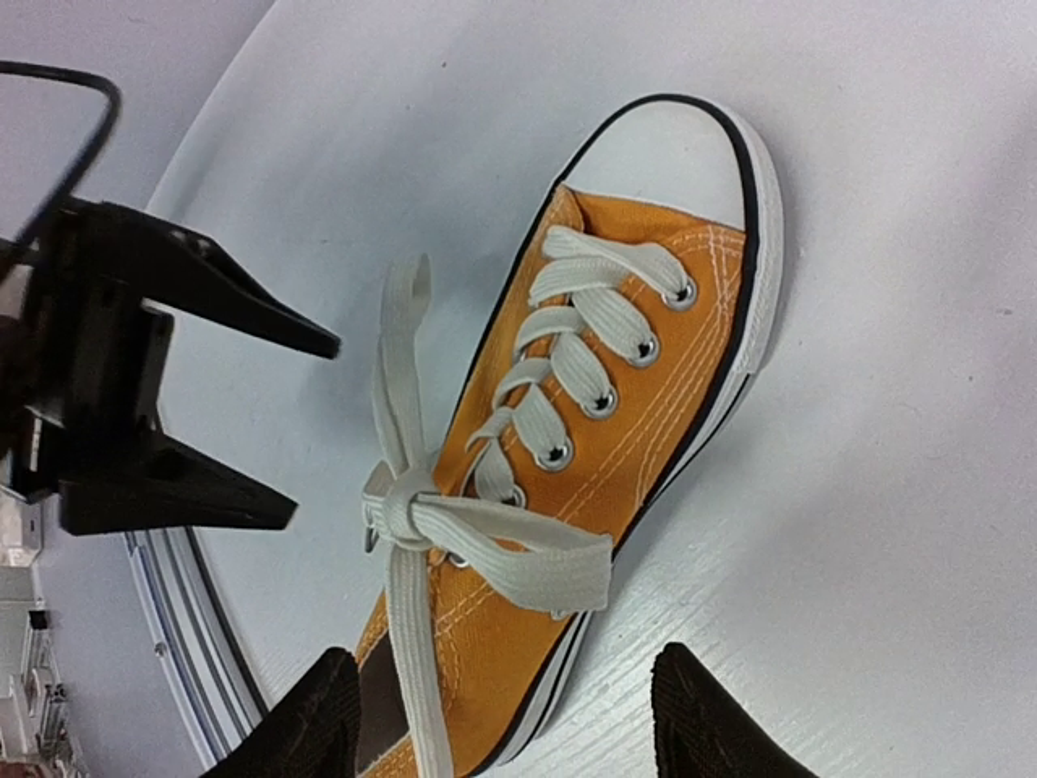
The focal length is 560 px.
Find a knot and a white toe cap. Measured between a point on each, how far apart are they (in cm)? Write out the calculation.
Knot: pixel (391, 495), depth: about 13.2 cm
White toe cap: pixel (665, 154), depth: about 14.1 cm
Gap in the image plane: about 11.5 cm
Depth gap = 14.1 - 13.2 = 0.9 cm
Total distance = sqrt(gap in the image plane^2 + depth gap^2) = sqrt(11.5^2 + 0.9^2) = 11.5 cm
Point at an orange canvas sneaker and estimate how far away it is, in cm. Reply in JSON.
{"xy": [624, 339], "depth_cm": 13.3}
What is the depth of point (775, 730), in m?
0.138
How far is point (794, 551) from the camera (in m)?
0.147
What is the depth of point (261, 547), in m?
0.288
